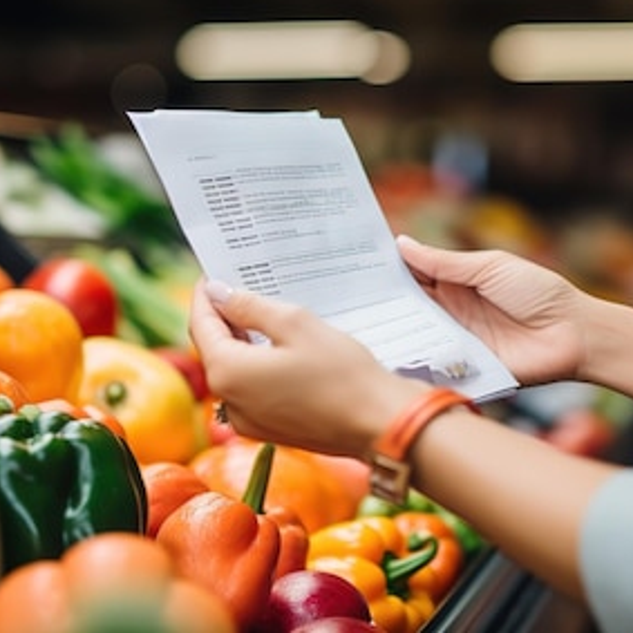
How long does the white paper document at 307,235 measure from end to end? Use a full sentence.
The span of the white paper document at 307,235 along its longest direction is 24 centimeters.
How far is the bell pepper at 57,482 to the white paper document at 307,235? Use a full sentence.
The segment joining the bell pepper at 57,482 and the white paper document at 307,235 has a length of 20 centimeters.
